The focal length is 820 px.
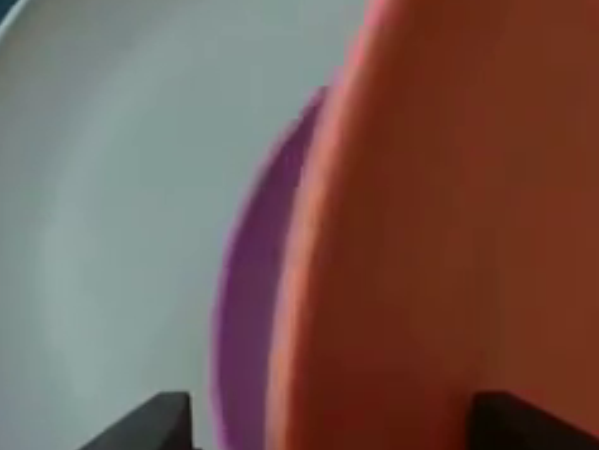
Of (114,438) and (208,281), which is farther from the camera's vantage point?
(208,281)

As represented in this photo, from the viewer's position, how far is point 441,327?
0.326 ft

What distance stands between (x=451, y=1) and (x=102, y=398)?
18.4cm

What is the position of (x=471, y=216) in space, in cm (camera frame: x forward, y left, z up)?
(10.0, -2.1, 0.1)

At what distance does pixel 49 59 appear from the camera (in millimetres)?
246

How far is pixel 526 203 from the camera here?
10.4 centimetres

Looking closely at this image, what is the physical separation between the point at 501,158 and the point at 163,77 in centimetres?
17.0

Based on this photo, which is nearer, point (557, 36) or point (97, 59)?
point (557, 36)

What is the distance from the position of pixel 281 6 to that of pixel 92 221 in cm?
8.8

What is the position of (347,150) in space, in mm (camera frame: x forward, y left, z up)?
(86, -5, 8)

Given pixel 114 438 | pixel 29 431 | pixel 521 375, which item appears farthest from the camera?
pixel 29 431

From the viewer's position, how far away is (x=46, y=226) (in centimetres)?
24.4

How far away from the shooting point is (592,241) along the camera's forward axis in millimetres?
111

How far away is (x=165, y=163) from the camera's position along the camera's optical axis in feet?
0.824

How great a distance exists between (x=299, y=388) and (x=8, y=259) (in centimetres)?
17.7

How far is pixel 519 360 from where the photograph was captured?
0.108m

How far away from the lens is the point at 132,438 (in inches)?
3.38

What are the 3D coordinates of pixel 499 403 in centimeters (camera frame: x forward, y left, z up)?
(10.0, -2.4, -2.2)

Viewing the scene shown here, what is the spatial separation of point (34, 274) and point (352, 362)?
17.3 centimetres

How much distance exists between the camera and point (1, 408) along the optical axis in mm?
234

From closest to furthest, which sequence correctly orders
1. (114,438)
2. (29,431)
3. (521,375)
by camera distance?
(114,438), (521,375), (29,431)

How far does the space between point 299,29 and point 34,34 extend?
8.0cm

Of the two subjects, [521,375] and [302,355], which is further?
[521,375]
